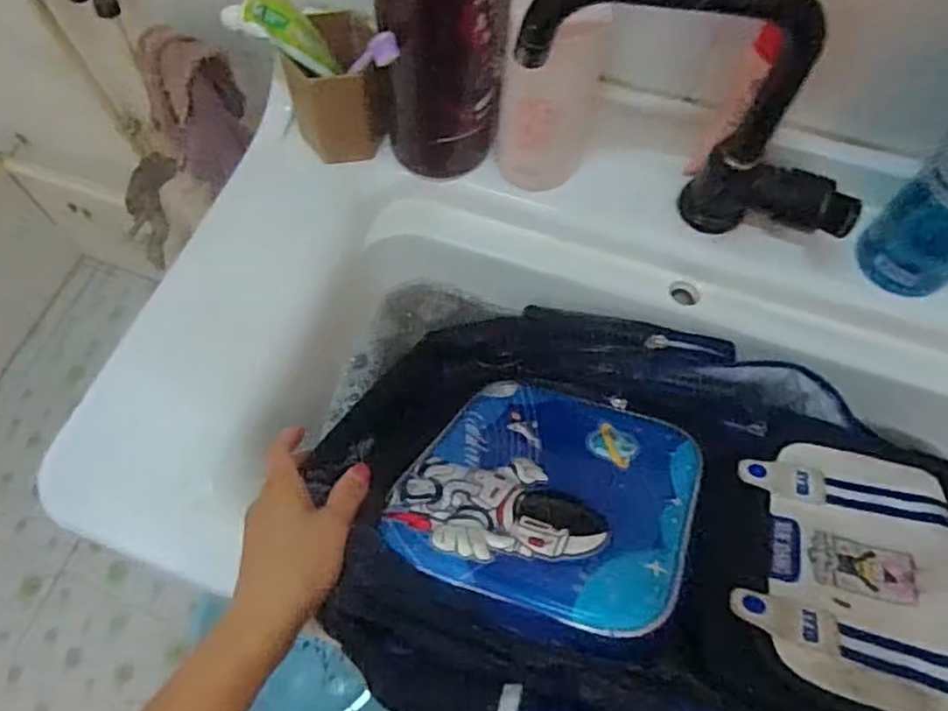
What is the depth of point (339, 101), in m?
0.534
